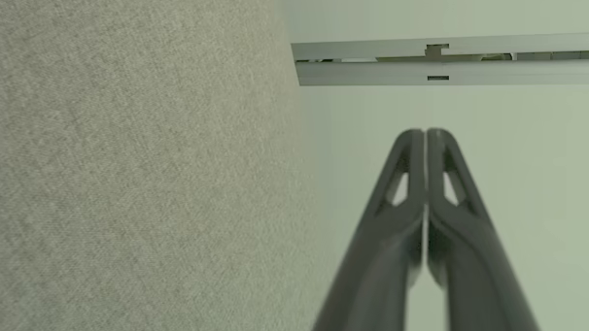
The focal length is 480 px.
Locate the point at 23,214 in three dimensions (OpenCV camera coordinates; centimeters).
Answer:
(-9.3, 1.6, 19.3)

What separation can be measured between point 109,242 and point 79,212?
2.1 centimetres

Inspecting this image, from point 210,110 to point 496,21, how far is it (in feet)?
1.62

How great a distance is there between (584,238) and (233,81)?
0.76 metres

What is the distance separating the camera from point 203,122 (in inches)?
11.55

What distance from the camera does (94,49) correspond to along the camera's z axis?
0.710ft

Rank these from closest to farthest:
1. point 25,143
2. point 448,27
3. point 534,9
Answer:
point 25,143 < point 534,9 < point 448,27

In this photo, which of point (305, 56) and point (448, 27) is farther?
point (305, 56)

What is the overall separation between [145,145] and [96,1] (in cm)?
6.8

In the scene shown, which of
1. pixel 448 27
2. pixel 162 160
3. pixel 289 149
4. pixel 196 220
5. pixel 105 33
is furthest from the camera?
pixel 448 27

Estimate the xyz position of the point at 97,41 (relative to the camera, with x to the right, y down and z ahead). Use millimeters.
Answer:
(-81, -53, 218)

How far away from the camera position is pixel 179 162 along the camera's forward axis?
0.27m

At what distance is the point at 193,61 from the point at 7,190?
12.4 centimetres

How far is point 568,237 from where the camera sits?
80.3cm

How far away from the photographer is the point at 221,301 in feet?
1.02

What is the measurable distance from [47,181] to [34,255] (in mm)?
27

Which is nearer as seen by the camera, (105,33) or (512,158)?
(105,33)

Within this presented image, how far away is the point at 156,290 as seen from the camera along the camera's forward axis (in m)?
0.26

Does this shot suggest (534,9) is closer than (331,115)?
Yes

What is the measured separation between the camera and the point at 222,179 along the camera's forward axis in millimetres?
313

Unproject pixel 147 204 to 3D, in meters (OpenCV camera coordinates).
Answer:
(-0.068, 0.018, 0.251)

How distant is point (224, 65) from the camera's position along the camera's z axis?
0.31 m

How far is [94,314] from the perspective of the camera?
22.4 cm
